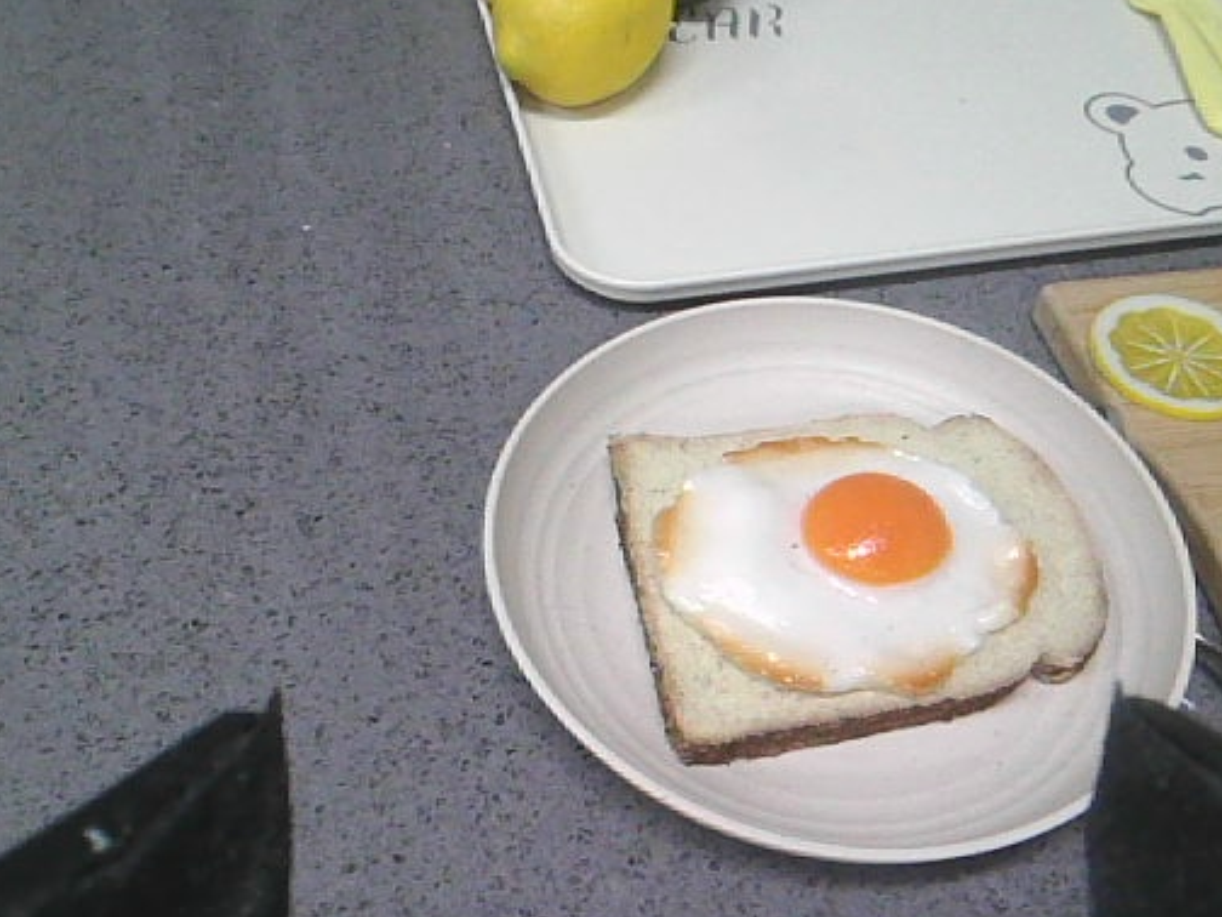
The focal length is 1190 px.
Left or right: which way does the yellow lemon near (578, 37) travel to reach the white tray near (842, 127) in this shot?
Answer: Right
On screen, must the round white plate near (992, 777) move down or up to reach the white tray near (842, 127)?
Answer: Up
Given the round white plate near (992, 777), is the yellow lemon left or right of it in the image?
Answer: Left
If the round white plate near (992, 777) is your reference, is the yellow lemon up or down in this image?
Answer: Up
Destination is the white tray near (842, 127). Moving the round white plate near (992, 777) there: closer to the camera or farther from the camera?
Answer: Farther
With the round white plate near (992, 777) as the destination, does the yellow lemon travel closer to the camera or farther from the camera?
Answer: Closer
In terms of width, is the round white plate near (992, 777) larger than 4.5 inches?
Answer: Yes
